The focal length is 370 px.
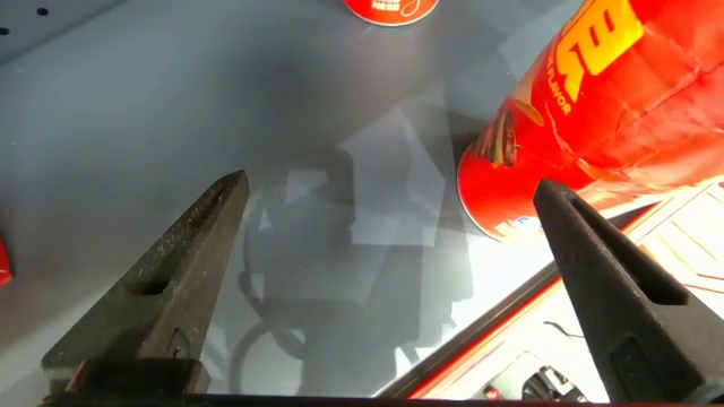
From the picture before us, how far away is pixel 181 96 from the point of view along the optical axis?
21.2 centimetres

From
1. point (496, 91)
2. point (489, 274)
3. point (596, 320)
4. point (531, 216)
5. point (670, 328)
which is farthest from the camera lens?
point (496, 91)

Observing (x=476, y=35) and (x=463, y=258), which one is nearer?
(x=463, y=258)

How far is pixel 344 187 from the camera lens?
0.660 feet

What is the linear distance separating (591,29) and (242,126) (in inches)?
6.70

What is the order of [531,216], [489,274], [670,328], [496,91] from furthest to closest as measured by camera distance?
[496,91]
[489,274]
[531,216]
[670,328]

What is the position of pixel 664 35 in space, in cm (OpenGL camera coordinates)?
(6.3, 3.6, -7.7)

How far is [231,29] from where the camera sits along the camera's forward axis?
0.736 feet

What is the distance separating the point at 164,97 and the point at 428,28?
0.536 ft

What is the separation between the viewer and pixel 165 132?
0.207 m

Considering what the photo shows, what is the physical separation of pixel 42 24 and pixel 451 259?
0.902 ft

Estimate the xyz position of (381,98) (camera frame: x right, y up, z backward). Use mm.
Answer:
(12, 63, -215)

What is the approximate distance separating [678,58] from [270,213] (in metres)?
0.169

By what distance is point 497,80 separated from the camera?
224mm

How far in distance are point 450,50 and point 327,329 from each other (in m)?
0.179

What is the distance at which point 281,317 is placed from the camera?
7.26 inches

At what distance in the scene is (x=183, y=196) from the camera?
19.8 cm

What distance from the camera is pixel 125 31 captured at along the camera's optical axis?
222mm

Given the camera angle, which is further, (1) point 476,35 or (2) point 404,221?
(1) point 476,35

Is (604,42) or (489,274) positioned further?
(489,274)

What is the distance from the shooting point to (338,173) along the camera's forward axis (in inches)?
7.99

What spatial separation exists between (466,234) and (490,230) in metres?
0.013

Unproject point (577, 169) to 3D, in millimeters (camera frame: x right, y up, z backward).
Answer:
(66, 12, -113)
